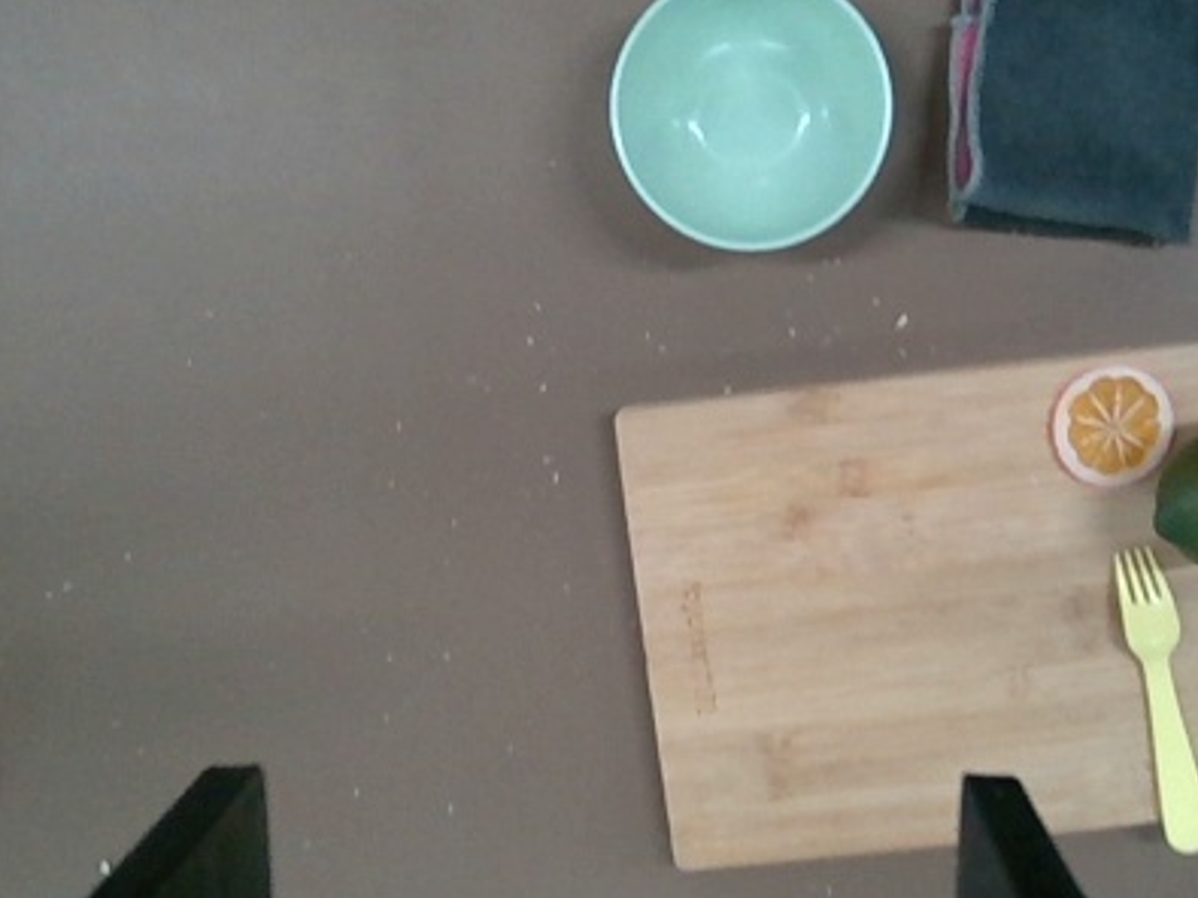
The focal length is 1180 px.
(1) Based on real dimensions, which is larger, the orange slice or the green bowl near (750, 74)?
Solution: green bowl
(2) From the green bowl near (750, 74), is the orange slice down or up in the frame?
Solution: down
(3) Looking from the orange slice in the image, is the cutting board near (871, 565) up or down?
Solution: down
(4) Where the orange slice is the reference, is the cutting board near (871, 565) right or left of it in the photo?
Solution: left
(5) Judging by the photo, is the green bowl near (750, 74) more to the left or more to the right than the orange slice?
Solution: left
